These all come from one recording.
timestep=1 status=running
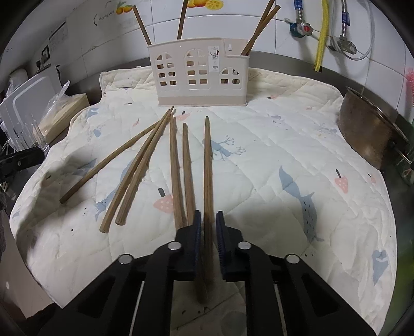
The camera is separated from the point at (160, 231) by 13.1 cm.
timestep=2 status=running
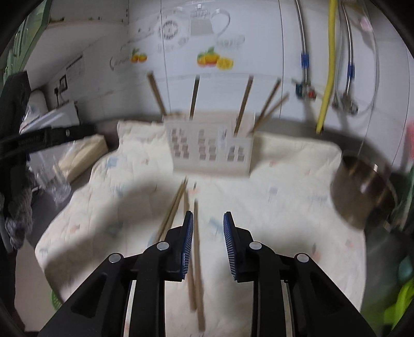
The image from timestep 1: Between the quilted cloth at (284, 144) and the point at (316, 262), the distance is 16.1 cm.
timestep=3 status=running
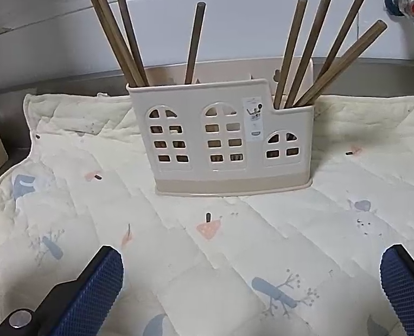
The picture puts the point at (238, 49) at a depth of 45.0 cm.
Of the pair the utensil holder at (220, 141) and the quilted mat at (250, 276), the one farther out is the utensil holder.
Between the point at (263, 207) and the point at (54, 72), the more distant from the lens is the point at (54, 72).
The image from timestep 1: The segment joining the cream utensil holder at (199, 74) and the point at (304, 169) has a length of 24.1 cm.
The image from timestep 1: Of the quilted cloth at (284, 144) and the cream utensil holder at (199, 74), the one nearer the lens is the quilted cloth.
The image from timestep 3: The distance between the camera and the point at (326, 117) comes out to 43.6 cm.
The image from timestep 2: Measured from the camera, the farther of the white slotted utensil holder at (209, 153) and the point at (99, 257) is the white slotted utensil holder at (209, 153).
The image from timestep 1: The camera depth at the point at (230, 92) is 27.9 cm.
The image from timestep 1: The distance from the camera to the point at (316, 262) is 9.8 cm.
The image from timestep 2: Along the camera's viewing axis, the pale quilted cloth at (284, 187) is 33.2 cm out.
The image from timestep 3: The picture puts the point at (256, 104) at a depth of 32.4 cm.
